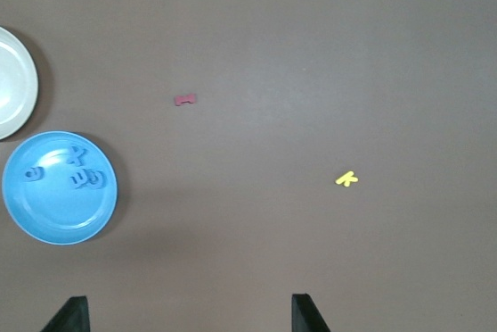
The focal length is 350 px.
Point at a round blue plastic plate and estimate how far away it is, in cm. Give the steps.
Location: (58, 179)
Endpoints: (3, 187), (117, 187)
Size in pixels = 117 − 3 = 114 px
Real size ≈ 19.8 cm
Distance from the camera = focal length × real size / size in pixels = 350 × 19.8 / 114 = 60.8 cm
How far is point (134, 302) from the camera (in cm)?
63.7
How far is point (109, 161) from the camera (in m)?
0.608
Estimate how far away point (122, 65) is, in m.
0.589
